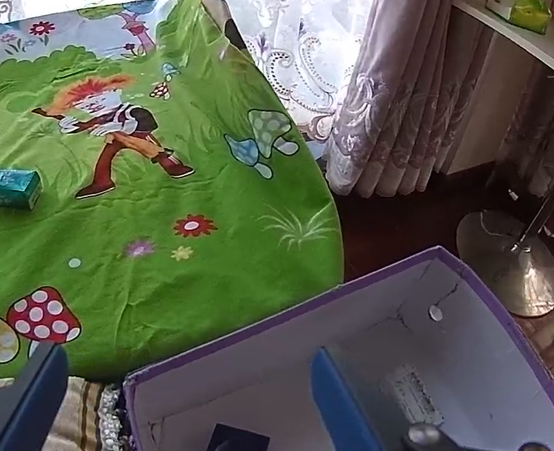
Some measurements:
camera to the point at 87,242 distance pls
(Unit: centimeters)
Its depth is about 33.7 cm.
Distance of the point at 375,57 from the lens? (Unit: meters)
0.937 m or so.
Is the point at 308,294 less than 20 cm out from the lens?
No
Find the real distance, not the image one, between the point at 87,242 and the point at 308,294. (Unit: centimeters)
19.0 cm
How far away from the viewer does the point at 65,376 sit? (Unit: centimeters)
Approximately 9.8 cm.
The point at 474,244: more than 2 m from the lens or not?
No
